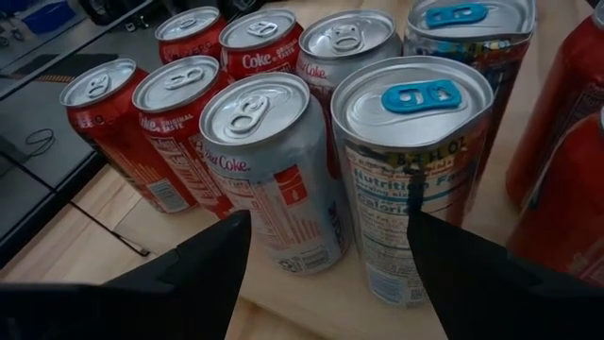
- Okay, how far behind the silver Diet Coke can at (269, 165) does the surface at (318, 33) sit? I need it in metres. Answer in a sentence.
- Relative to the silver Diet Coke can at (269, 165), the surface at (318, 33) is further back by 0.046 meters.
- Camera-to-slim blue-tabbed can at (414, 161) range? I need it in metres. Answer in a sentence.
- The picture puts the slim blue-tabbed can at (414, 161) at a depth of 0.097 meters.
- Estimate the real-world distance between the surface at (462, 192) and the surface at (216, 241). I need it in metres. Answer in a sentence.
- The actual distance between the surface at (462, 192) and the surface at (216, 241) is close to 0.090 meters.
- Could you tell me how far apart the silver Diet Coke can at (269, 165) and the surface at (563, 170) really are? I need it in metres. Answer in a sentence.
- A string stretched from the silver Diet Coke can at (269, 165) to the surface at (563, 170) would measure 0.110 meters.
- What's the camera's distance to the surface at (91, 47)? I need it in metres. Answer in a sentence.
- Relative to the camera, the surface at (91, 47) sits at a depth of 3.511 meters.
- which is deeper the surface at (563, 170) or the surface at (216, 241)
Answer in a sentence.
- Between the surface at (563, 170) and the surface at (216, 241), the more distant from the lens is the surface at (563, 170).
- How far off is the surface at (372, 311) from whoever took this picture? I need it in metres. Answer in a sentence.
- In camera coordinates, the surface at (372, 311) has a depth of 0.201 meters.
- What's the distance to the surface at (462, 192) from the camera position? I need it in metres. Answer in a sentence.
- The camera sees the surface at (462, 192) at a depth of 0.114 meters.
